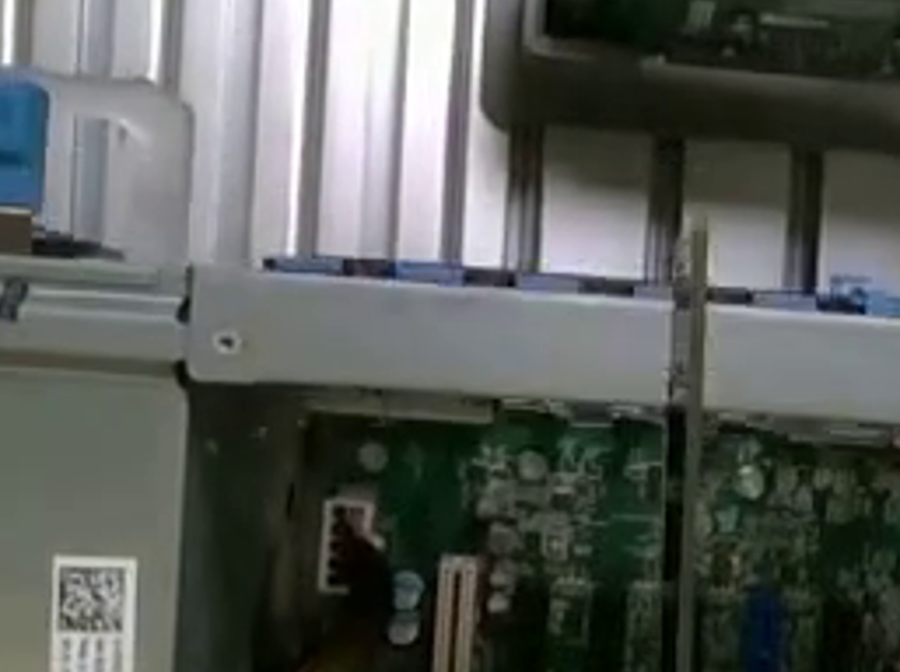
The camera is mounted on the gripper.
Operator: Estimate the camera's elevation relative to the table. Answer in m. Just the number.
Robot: 0.382
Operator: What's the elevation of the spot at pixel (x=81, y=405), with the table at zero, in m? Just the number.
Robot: 0.163
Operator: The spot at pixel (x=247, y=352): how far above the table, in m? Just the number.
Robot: 0.167
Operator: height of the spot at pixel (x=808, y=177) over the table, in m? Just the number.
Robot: 0.000
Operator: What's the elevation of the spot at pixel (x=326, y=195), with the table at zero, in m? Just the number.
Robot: 0.000
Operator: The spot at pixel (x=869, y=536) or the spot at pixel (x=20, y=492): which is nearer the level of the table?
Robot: spot at pixel (x=869, y=536)
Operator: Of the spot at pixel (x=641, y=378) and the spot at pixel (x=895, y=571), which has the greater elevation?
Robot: spot at pixel (x=641, y=378)
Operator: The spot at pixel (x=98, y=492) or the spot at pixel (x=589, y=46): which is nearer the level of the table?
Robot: spot at pixel (x=589, y=46)
